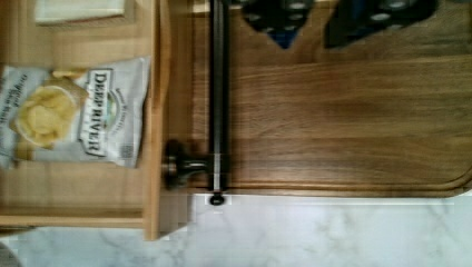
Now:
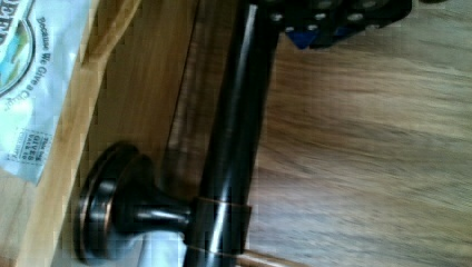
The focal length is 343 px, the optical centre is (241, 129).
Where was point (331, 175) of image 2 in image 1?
hidden
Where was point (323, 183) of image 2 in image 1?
hidden
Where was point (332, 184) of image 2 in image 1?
hidden
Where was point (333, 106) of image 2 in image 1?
hidden
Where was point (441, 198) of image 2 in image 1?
[276, 134]
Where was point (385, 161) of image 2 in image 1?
[248, 122]
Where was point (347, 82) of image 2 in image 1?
hidden
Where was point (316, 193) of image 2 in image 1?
hidden
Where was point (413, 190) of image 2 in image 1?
[263, 133]
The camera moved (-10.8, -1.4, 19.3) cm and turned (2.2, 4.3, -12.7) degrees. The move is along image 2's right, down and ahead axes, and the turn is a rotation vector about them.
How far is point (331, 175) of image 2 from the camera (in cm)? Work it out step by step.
In image 1: hidden, so can't triangulate
Estimated depth ≈ 20.7 cm
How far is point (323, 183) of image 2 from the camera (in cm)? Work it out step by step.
In image 1: hidden, so can't triangulate
Estimated depth ≈ 20.7 cm
